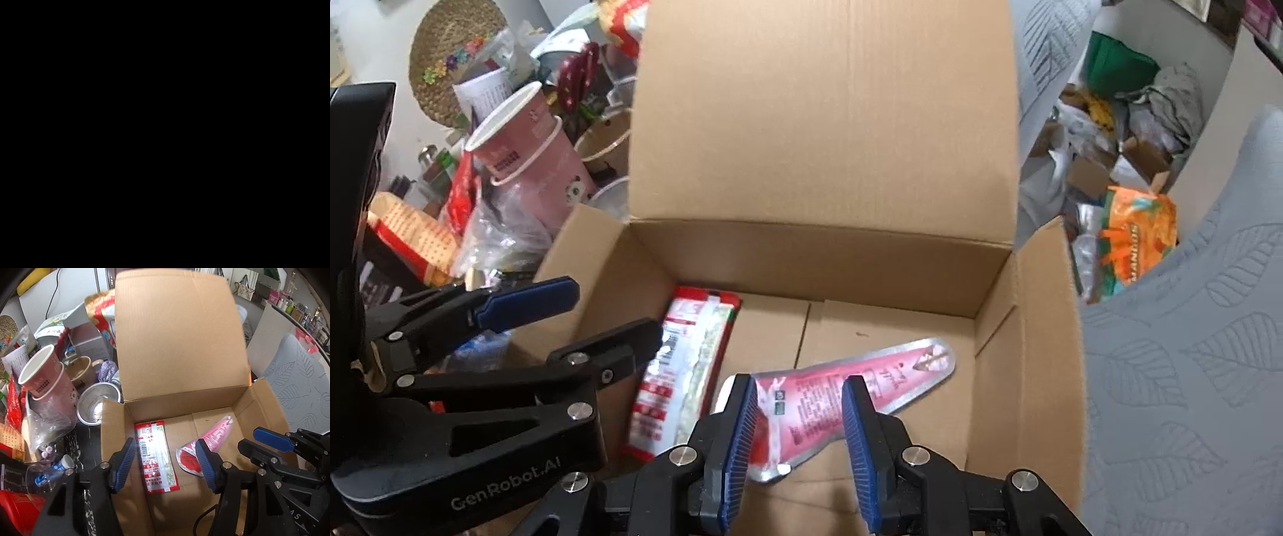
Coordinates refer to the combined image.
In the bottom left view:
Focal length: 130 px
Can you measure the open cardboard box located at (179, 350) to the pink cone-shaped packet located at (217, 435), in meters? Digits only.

0.169

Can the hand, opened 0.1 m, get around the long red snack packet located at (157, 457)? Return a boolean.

True

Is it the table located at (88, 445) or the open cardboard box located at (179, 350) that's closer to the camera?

open cardboard box

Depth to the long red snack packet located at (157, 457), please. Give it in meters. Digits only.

0.211

